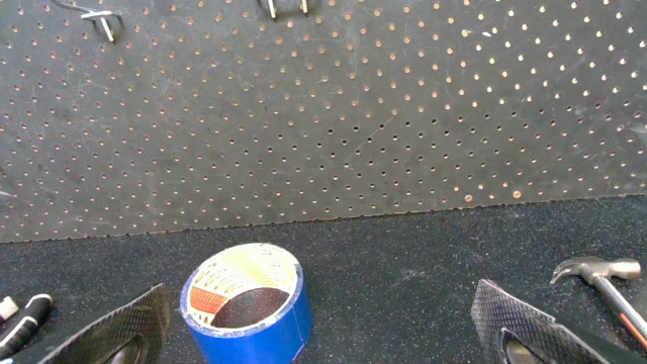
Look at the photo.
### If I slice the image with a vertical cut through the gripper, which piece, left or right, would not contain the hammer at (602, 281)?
left

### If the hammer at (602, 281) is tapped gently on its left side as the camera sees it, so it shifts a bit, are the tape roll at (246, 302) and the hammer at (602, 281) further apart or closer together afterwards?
further apart

